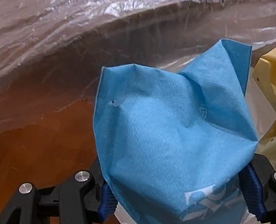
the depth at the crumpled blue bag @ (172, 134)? About 0.074 m
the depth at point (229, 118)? About 0.079 m
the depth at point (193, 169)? About 0.069 m
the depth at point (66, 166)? About 0.907 m
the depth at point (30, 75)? About 0.102 m
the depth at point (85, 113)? About 1.006 m
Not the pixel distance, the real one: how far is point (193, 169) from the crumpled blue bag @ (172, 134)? About 0.015 m
